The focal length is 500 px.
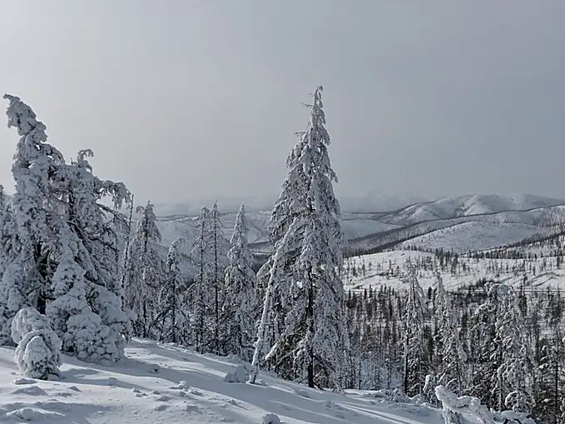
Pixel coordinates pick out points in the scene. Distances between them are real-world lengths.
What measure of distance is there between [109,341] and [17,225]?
4.79m

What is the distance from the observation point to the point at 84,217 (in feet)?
58.4

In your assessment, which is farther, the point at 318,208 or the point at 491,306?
the point at 491,306

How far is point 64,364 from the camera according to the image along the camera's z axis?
48.3 feet

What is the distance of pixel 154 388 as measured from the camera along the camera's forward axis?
1196 centimetres

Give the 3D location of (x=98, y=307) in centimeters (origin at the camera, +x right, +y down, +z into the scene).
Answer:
(-543, 290, 1673)

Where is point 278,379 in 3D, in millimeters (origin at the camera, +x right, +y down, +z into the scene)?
(15, 5807, 17930)

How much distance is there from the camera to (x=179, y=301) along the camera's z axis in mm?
48265

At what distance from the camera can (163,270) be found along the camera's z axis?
145ft

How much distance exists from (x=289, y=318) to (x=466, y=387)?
2037 centimetres

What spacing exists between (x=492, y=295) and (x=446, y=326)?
20.2 ft

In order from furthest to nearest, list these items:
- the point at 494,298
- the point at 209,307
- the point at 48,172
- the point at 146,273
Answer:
the point at 209,307
the point at 146,273
the point at 494,298
the point at 48,172

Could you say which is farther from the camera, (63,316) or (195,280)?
(195,280)

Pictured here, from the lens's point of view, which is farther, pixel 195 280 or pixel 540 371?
pixel 195 280

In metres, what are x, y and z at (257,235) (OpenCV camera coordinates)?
(-1.04, 1.13, 25.68)

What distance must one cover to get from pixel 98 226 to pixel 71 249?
140 centimetres

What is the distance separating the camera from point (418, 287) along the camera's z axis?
48.2m

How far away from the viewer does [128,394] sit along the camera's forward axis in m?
11.0

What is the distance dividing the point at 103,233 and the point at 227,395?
325 inches

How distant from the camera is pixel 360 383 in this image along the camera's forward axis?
74.5 metres

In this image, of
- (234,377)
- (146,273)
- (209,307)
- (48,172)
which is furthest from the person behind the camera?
(209,307)

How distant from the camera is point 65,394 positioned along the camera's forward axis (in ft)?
35.9

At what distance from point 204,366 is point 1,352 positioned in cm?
572
